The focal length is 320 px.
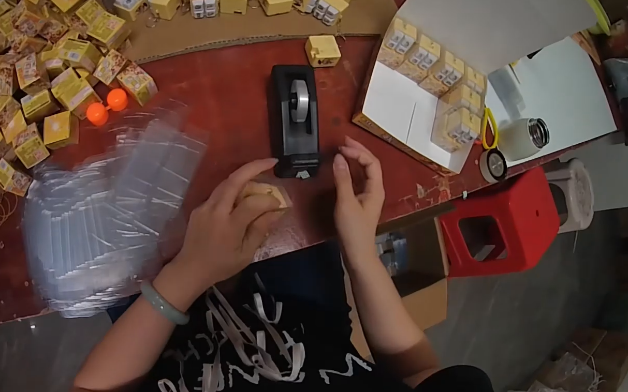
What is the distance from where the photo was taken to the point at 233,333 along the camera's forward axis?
369 millimetres

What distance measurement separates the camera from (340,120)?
0.496 m

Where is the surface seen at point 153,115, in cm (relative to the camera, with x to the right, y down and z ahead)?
(-23.1, -12.2, 41.3)

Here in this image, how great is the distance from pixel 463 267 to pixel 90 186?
1.157 meters

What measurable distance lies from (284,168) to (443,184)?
290 mm

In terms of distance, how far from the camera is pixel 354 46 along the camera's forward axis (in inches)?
20.70

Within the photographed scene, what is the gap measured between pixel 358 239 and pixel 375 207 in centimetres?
4.2

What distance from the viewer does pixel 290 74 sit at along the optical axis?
1.351 ft

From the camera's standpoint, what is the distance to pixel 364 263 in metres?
0.365

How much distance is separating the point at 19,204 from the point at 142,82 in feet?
0.919

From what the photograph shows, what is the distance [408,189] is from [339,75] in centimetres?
22.0

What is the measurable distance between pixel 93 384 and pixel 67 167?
0.304 metres

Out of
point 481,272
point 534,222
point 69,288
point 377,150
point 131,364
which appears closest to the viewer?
point 131,364

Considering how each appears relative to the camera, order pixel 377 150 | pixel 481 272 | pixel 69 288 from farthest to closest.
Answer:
1. pixel 481 272
2. pixel 377 150
3. pixel 69 288

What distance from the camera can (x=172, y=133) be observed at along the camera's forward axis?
41.3 centimetres

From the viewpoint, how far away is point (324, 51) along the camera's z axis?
0.463 metres

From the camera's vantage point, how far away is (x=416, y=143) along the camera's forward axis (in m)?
0.517

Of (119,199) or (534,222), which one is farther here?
(534,222)

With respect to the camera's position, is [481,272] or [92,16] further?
[481,272]

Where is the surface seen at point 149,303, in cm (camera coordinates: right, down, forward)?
(-17.5, 11.6, 29.4)

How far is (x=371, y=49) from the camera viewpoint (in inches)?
21.28

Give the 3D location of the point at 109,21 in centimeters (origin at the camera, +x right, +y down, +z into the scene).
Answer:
(-28.3, -26.3, 33.8)

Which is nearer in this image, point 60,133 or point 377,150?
point 60,133
